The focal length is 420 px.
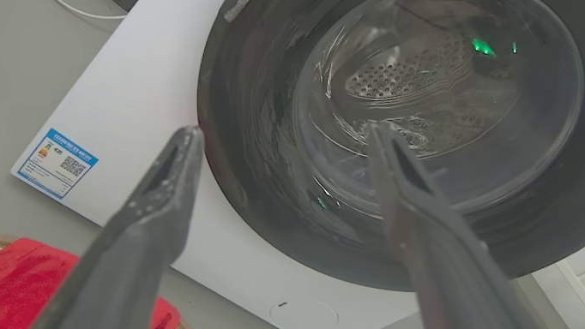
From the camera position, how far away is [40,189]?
1.993ft

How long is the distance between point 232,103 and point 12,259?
26.2 cm

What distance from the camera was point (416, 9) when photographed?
1.323 feet

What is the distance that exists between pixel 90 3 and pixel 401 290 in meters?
0.933

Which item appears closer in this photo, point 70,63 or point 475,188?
point 475,188

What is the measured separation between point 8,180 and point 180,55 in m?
0.374

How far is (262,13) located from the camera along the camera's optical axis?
377 mm

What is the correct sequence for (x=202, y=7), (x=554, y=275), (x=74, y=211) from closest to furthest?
(x=202, y=7)
(x=74, y=211)
(x=554, y=275)

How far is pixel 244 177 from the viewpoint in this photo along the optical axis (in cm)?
50.2

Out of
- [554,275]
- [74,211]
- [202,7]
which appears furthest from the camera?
[554,275]

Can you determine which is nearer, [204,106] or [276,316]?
[204,106]

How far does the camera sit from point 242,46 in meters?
0.398

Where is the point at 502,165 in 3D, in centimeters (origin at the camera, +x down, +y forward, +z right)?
(0.1, 51.2, 25.4)

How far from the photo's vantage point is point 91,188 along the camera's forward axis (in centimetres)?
59.2

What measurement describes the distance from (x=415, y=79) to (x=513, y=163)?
0.159m

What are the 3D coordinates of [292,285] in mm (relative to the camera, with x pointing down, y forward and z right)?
(192, 704, -1)

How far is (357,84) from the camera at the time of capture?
0.484m

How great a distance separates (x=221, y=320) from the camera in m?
0.750

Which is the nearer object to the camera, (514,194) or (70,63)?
(514,194)

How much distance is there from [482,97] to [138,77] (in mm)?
390

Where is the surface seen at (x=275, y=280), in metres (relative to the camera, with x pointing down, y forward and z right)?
(0.182, 0.698, -0.027)

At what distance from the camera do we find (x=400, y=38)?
0.433 m

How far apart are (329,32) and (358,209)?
0.779 ft
